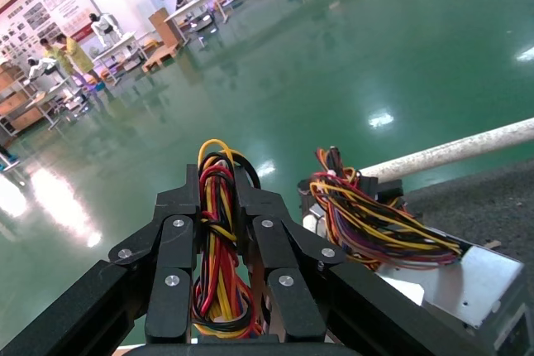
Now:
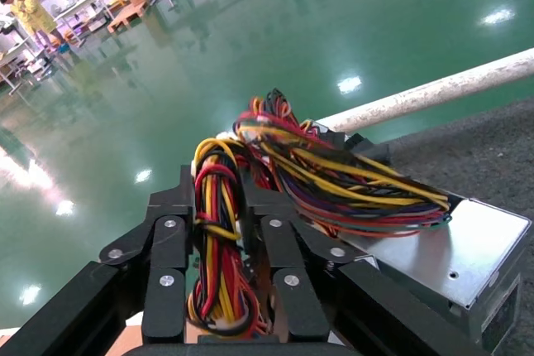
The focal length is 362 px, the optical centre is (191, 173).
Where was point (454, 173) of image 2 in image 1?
[479, 218]
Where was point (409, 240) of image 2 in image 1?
[431, 276]
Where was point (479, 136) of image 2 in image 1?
[499, 186]
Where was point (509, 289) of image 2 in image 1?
[516, 316]
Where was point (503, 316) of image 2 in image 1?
[516, 339]
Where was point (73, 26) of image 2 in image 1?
[109, 66]
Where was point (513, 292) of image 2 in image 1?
[522, 320]
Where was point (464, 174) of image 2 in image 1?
[488, 219]
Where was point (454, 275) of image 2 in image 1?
[466, 303]
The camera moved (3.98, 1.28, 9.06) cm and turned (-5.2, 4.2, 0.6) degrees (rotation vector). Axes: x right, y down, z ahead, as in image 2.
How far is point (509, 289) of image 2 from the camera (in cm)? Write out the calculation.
Same point in image 1: (516, 316)
Lens distortion: small
With the camera's turn undone = (516, 316) rotated by (5.2, -4.2, -0.6) degrees = (464, 269)
Disparity in x = 464 - 509 = -45 px
Pixels from centre = 464 - 191 = 273 px
Depth = (focal length · move right - pixels from centre · move ahead) / disparity = (362 · 3.98 - 273 · 9.06) / (-45) = (1440.76 - 2473.38) / (-45) = -1032.62 / (-45) = 22.9 cm
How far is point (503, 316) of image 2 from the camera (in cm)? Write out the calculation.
Same point in image 1: (516, 339)
Lens distortion: small
With the camera's turn undone = (516, 339) rotated by (5.2, -4.2, -0.6) degrees = (462, 290)
Disparity in x = 462 - 503 = -41 px
Pixels from centre = 462 - 191 = 271 px
Depth = (focal length · move right - pixels from centre · move ahead) / disparity = (362 · 3.98 - 271 · 9.06) / (-41) = (1440.76 - 2455.26) / (-41) = -1014.5 / (-41) = 24.7 cm
